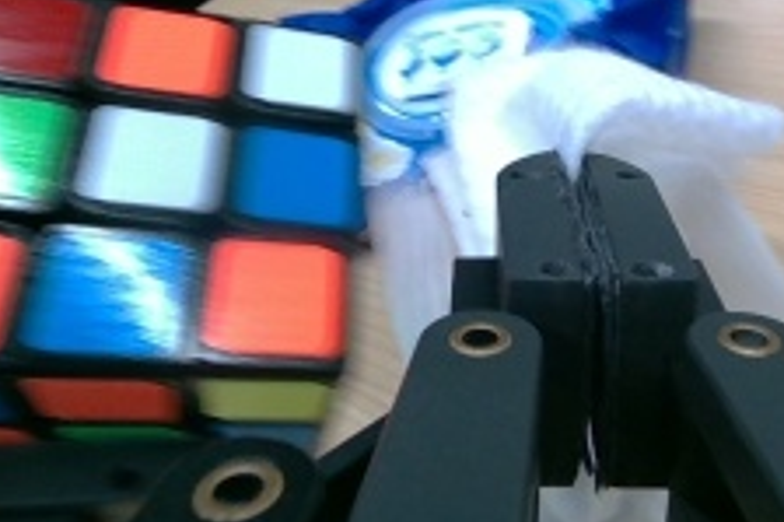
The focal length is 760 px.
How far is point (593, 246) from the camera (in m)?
0.083
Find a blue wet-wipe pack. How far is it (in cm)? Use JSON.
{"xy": [467, 15], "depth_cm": 32.7}
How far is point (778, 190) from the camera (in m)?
0.254
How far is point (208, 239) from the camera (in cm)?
9.8
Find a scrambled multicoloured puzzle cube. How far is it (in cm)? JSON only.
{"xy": [92, 285], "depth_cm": 8.9}
